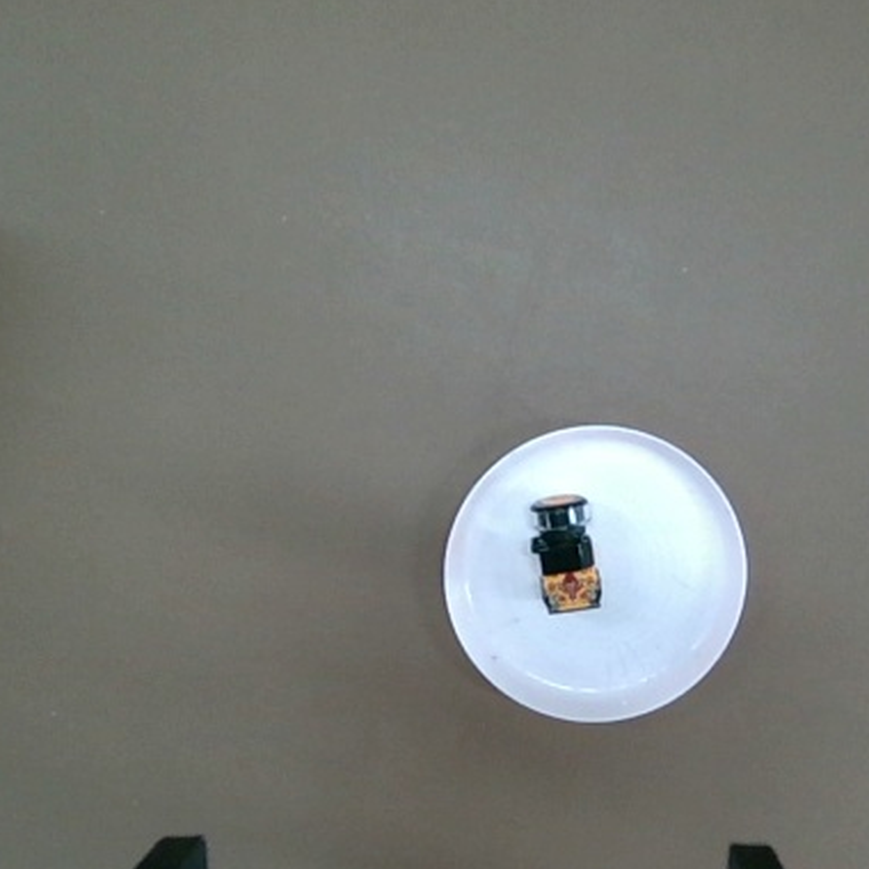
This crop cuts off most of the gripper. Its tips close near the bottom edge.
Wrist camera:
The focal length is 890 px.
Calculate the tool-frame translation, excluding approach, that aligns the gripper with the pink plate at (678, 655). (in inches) right: 4.2 / down: 2.2
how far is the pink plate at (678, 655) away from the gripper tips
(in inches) 16.1
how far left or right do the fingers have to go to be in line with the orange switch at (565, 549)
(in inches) right: 1.3
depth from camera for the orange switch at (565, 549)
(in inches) 20.7
